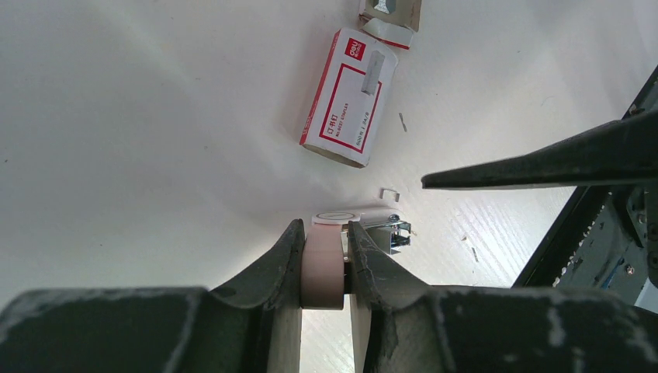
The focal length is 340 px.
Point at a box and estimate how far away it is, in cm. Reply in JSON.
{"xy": [344, 118], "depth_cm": 17.7}
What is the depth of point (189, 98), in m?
0.16
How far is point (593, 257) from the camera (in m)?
0.31
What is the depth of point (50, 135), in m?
0.14
